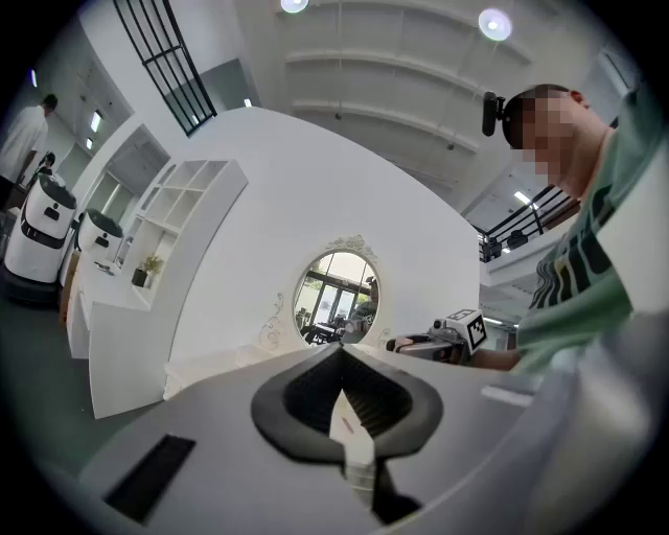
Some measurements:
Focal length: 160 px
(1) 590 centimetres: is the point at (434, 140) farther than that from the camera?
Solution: No.
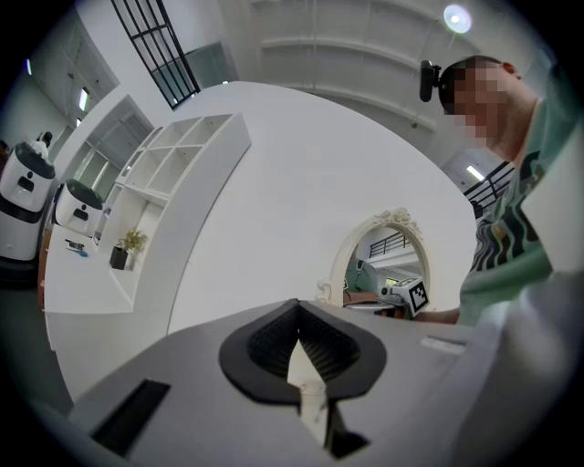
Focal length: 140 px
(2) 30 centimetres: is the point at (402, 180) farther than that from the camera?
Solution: Yes.
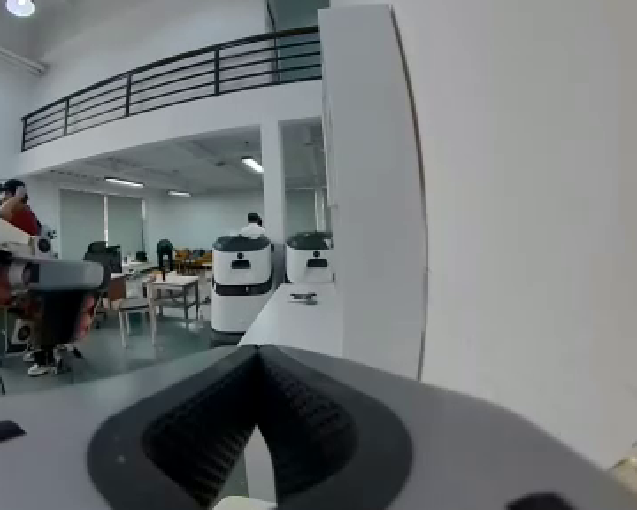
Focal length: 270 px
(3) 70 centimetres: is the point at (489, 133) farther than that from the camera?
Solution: No.
